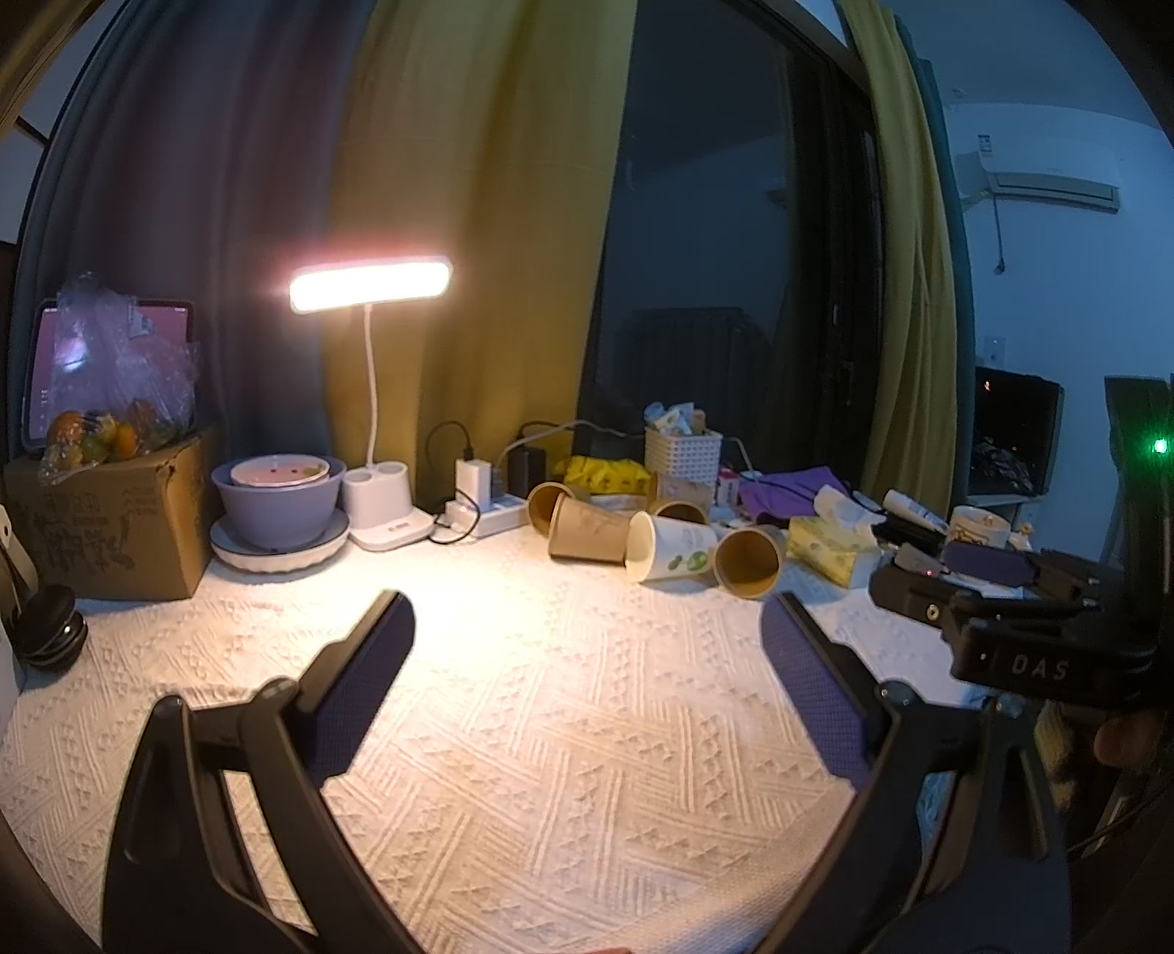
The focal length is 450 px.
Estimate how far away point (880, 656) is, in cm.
31.8
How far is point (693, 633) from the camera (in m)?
0.372
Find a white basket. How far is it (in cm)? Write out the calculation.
Pixel: (687, 459)
Opposite edges: (644, 454), (720, 459)
Size in the image = √((720 − 644)² + (459 − 454)²) = 76 px
Actual size ≈ 12.2 cm
Distance from the camera = focal length × actual size ÷ size in the image = 450 × 12.2 ÷ 76 = 72.2 cm
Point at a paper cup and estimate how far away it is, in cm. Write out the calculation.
Pixel: (666, 548)
Opposite edges: (626, 544), (711, 561)
Size in the image = √((711 − 626)² + (561 − 544)²) = 87 px
Actual size ≈ 9.2 cm
Distance from the camera = focal length × actual size ÷ size in the image = 450 × 9.2 ÷ 87 = 47.6 cm
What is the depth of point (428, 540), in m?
0.524
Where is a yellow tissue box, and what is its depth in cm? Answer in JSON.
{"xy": [845, 558], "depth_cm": 43.9}
